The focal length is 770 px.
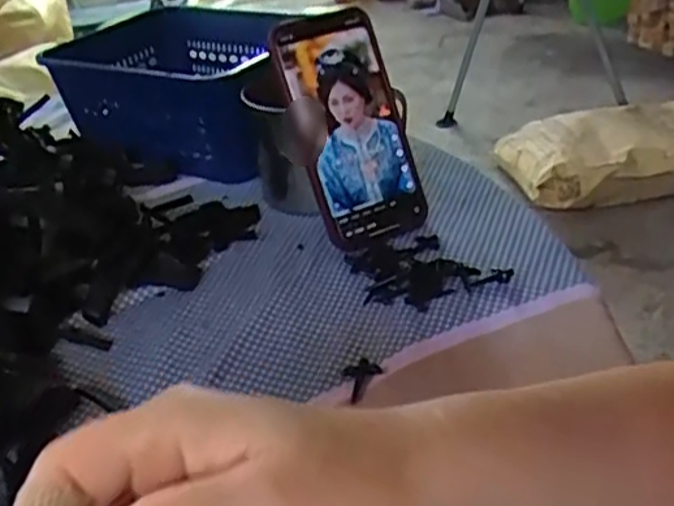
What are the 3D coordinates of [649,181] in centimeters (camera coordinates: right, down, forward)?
(85.1, -19.5, 207.9)

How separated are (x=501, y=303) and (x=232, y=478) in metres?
0.301

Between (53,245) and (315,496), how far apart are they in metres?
0.332

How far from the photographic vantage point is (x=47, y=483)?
0.203 meters

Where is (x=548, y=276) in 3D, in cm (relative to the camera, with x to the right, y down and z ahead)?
(13.9, 1.5, 50.4)

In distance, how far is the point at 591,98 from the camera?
247.5 centimetres

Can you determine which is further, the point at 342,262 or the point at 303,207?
the point at 303,207

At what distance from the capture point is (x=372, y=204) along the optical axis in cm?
54.0

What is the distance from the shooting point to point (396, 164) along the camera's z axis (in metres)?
0.552

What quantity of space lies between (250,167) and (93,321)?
0.194m

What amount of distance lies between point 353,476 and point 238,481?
33mm

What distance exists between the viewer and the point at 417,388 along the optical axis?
408mm

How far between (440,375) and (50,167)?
34.5 cm

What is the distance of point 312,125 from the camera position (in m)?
0.529

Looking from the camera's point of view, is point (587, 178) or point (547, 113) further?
point (547, 113)

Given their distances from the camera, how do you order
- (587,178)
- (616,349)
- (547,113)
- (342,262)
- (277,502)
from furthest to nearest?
(547,113)
(587,178)
(342,262)
(616,349)
(277,502)

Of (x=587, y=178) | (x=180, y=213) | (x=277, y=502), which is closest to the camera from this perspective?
(x=277, y=502)

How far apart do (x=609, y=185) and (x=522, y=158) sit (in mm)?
348

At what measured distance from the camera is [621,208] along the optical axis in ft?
6.687

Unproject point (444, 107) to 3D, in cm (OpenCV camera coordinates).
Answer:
(40.9, -55.5, 291.6)

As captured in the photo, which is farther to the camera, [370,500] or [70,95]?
[70,95]

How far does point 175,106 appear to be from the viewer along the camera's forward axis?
0.647 m

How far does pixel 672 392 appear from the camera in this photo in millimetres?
288
